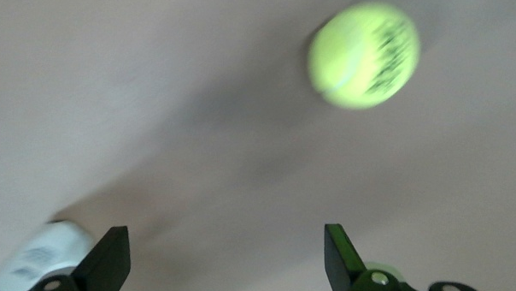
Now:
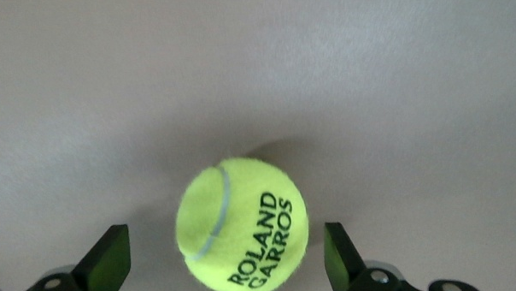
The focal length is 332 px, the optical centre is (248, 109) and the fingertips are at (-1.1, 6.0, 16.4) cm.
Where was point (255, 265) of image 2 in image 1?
[392, 69]
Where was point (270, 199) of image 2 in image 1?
[391, 23]
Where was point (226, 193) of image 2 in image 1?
[351, 37]
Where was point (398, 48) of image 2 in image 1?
out of view
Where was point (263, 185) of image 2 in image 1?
[381, 16]
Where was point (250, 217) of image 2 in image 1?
[380, 41]
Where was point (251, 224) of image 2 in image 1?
[382, 45]
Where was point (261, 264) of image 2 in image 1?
[395, 69]
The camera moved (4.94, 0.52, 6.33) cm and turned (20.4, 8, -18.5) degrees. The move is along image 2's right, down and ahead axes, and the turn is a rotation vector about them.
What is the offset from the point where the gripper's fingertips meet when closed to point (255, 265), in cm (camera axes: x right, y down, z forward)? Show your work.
Match in image 1: (392, 69)
Lens distortion: small
With the camera's turn undone = (392, 69) rotated by (-20.4, -8, 18.5) degrees = (331, 227)
Disparity in x = 331 - 255 = 76 px
Pixels from centre = 331 - 248 = 83 px
Depth = (focal length × move right - pixels from centre × move ahead) / disparity = (332 × 4.94 - 83 × 6.33) / 76 = (1640.08 - 525.39) / 76 = 1114.69 / 76 = 14.7 cm
Right of the camera = (x - centre x) × depth / focal length = (255 - 248) × 14.7 / 332 = 0.3 cm
Down from the camera = (y - centre y) × depth / focal length = (265 - 109) × 14.7 / 332 = 6.9 cm
From the fingertips = (right, down, depth) - fingertips = (0.3, 6.9, 14.7) - (-1.1, 6.0, 16.4) = (1.4, 0.9, -1.7) cm
Between the fingers? yes
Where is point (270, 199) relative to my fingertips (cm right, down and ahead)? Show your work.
Match in image 1: (391, 23)
Lens distortion: small
With the camera's turn undone = (391, 23) rotated by (-20.4, -8, 18.5) degrees = (339, 182)
Disparity in x = 339 - 270 = 69 px
Pixels from centre = 339 - 248 = 91 px
Depth = (focal length × move right - pixels from centre × move ahead) / disparity = (332 × 4.94 - 91 × 6.33) / 69 = (1640.08 - 576.03) / 69 = 1064.05 / 69 = 15.4 cm
Right of the camera = (x - centre x) × depth / focal length = (270 - 248) × 15.4 / 332 = 1.0 cm
Down from the camera = (y - centre y) × depth / focal length = (199 - 109) × 15.4 / 332 = 4.2 cm
From the fingertips = (right, down, depth) - fingertips = (1.0, 4.2, 15.4) - (-1.1, 6.0, 16.4) = (2.1, -1.8, -1.0) cm
Between the fingers? no
